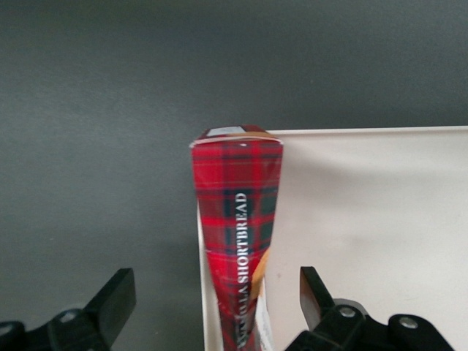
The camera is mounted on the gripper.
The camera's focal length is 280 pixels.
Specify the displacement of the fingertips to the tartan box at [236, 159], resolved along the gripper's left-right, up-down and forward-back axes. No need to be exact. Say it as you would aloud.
right by one centimetre; up by seven centimetres; back by four centimetres
